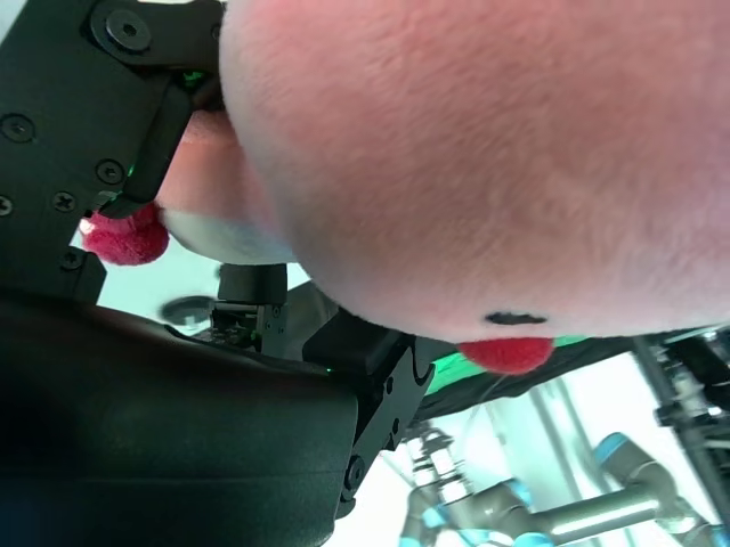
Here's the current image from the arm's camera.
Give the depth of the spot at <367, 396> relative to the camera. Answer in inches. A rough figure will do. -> About 4 inches
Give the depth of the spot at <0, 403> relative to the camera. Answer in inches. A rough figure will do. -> About 2 inches
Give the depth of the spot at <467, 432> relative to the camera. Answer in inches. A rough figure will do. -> About 52 inches
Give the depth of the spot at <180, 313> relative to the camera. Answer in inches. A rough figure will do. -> About 19 inches
